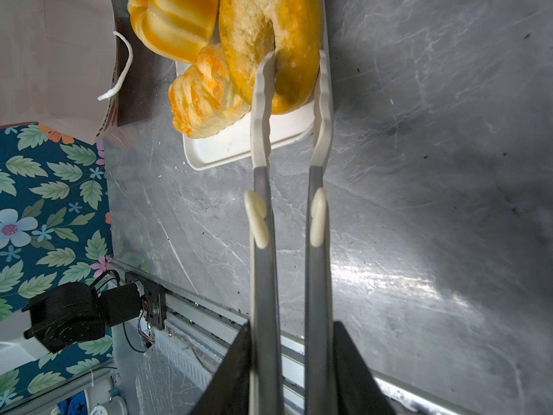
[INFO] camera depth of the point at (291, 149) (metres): 0.207
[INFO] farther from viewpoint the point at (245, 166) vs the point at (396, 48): point at (245, 166)
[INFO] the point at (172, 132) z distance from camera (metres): 0.366
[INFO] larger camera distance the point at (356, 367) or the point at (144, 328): point at (144, 328)
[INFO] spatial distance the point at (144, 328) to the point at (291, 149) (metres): 0.503
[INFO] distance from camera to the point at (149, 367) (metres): 0.508
